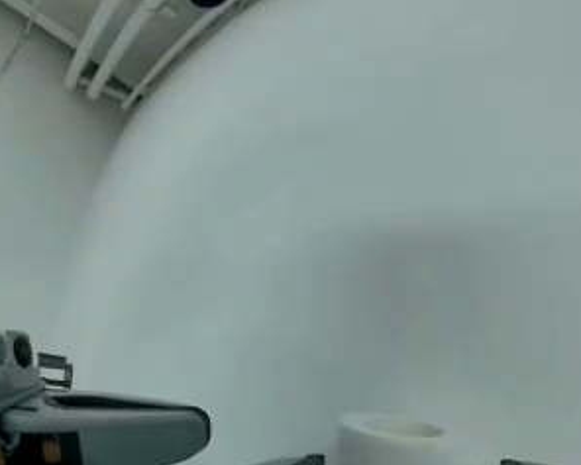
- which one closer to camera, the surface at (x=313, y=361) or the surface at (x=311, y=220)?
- the surface at (x=313, y=361)
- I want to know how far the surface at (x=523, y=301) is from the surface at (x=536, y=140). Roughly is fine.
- around 13 cm
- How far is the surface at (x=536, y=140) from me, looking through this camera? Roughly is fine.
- around 17 cm
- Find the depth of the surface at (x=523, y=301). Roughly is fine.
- around 13 cm
